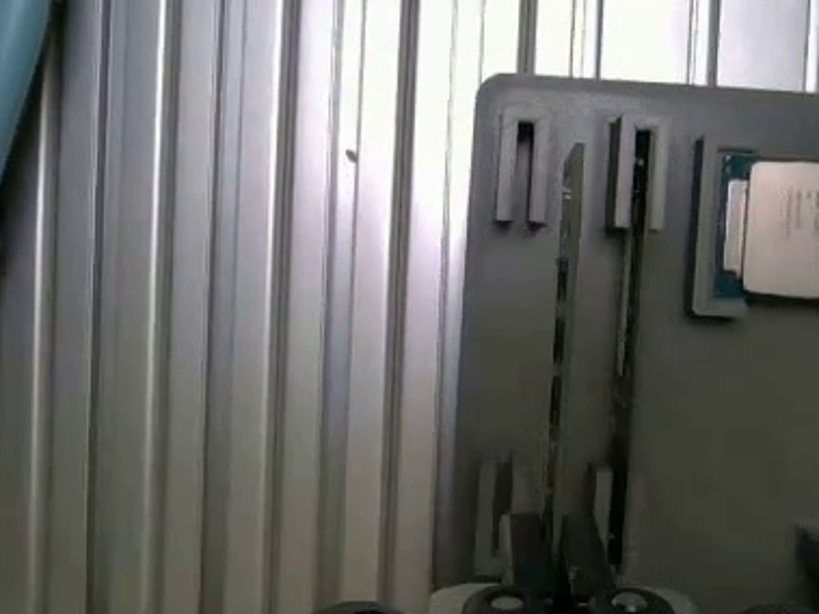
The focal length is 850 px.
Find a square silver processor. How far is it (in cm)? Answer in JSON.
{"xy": [798, 236], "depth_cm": 26.7}
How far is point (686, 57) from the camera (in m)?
0.286
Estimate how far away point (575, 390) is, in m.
0.281
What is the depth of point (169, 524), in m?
0.293
